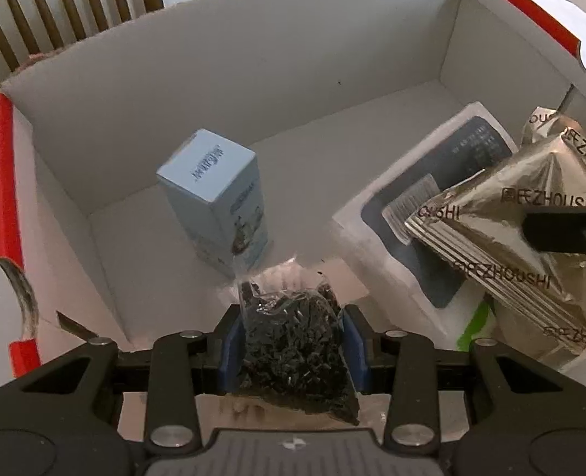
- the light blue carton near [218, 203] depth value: 15 centimeters
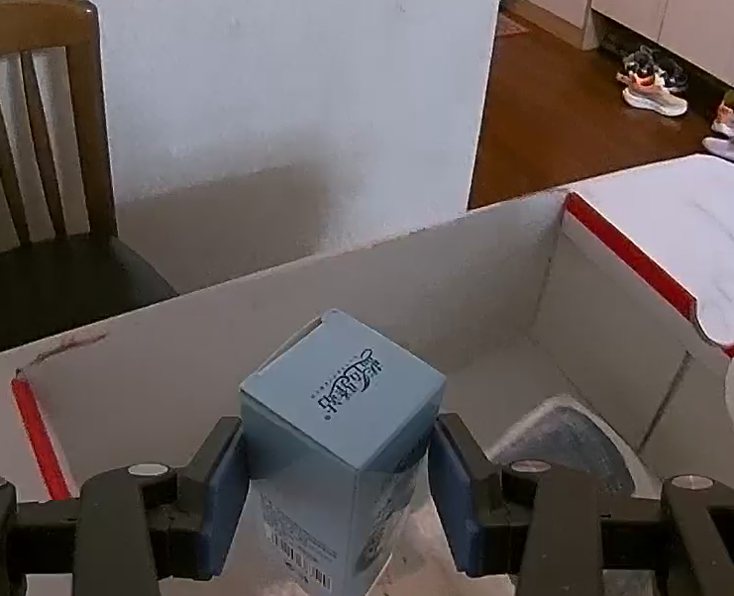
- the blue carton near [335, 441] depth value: 13 centimeters
